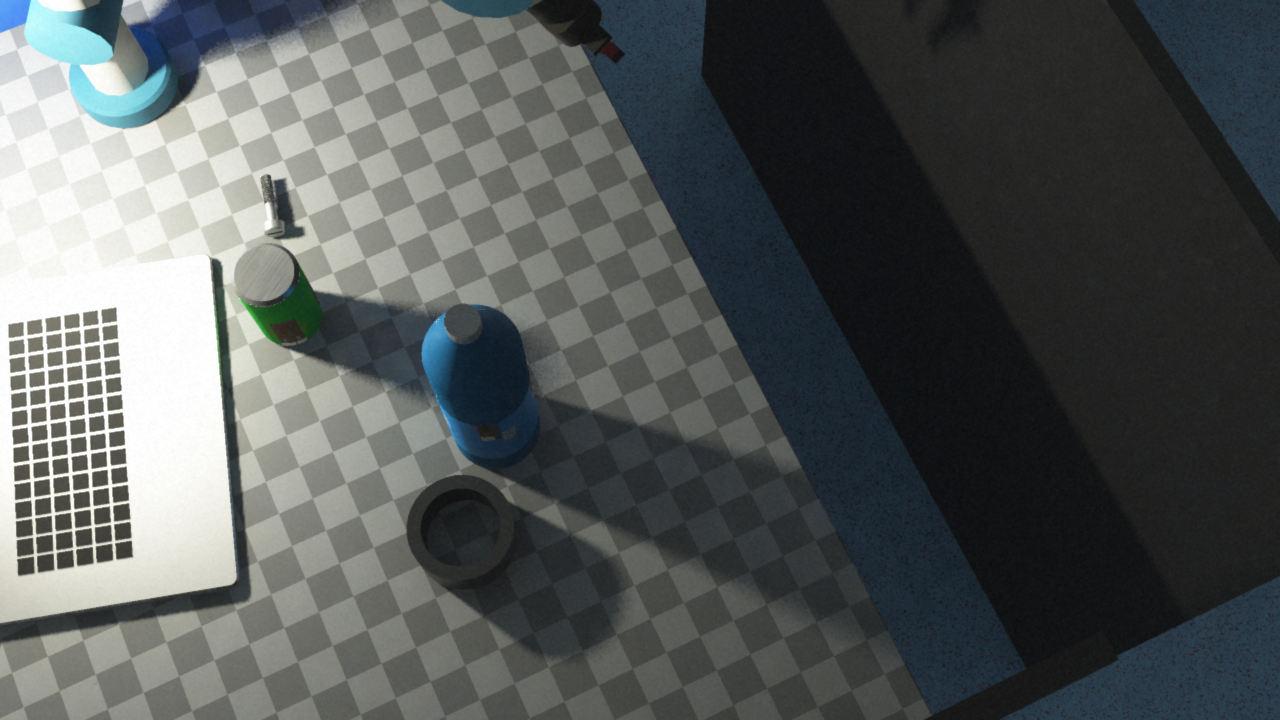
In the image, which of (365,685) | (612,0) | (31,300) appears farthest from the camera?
(612,0)

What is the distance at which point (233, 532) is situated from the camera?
4.995 feet

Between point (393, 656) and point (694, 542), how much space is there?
311 mm

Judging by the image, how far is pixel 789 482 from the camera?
60.96 inches

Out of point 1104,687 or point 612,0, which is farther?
point 612,0

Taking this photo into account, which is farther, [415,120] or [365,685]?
[415,120]

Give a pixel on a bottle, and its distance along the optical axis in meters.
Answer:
[482,384], 1.323 meters

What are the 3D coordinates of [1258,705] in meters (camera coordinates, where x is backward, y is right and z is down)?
(-2.270, 0.903, 0.504)

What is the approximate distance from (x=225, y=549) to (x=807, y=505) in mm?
572

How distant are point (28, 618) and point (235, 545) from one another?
0.206 metres

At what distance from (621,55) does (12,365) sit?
691 mm

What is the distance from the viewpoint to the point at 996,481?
2.055m

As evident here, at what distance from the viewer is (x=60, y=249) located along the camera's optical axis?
1.632 meters

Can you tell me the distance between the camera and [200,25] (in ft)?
5.633

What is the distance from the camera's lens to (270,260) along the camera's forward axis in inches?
58.86

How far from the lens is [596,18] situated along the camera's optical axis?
57.01 inches

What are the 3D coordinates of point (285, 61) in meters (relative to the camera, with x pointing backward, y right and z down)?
(-1.702, -0.388, -0.327)

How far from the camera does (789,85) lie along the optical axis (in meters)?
2.172
